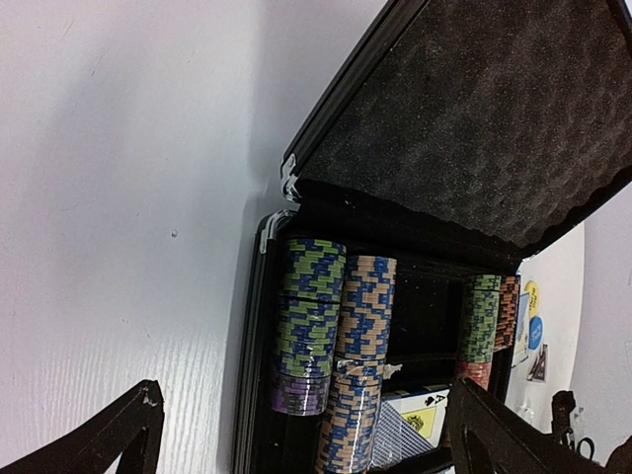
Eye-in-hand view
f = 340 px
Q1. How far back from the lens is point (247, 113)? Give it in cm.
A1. The depth is 22.6 cm.

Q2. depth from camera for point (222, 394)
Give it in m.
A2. I'd say 0.200 m.

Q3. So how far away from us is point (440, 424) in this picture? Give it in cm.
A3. It's roughly 25.7 cm from the lens.

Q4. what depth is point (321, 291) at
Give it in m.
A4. I'd say 0.188 m.

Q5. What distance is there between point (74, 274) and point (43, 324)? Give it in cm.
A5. approx 3.7 cm

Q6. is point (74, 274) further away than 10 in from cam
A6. no

